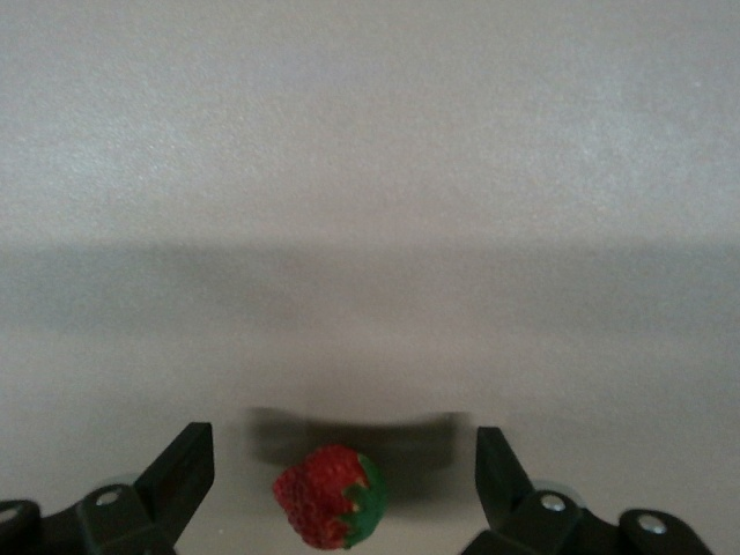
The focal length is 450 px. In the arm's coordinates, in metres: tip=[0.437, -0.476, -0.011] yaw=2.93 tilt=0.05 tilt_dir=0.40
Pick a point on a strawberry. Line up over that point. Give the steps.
Strawberry: at (328, 495)
Going straight down, the gripper lands at: (345, 451)
Offset right in the picture ≈ -0.003 m
Offset up in the picture ≈ -0.002 m
Picture right, in the arm's axes = (cos(yaw), sin(yaw)) = (cos(2.93), sin(2.93)) = (-0.978, 0.210)
Picture up, in the arm's axes = (-sin(yaw), cos(yaw)) = (-0.210, -0.978)
Move = offset right × picture right + offset up × picture up = -0.003 × (-0.978, 0.210) + (-0.002) × (-0.210, -0.978) = (0.003, 0.001) m
Goal = tip + move = (0.437, -0.476) + (0.003, 0.001) = (0.440, -0.475) m
Distance to move = √(0.003² + 0.001²) = 0.003 m
Lined up before the move (within 0.02 m)? 0.003 < 0.02, so yes
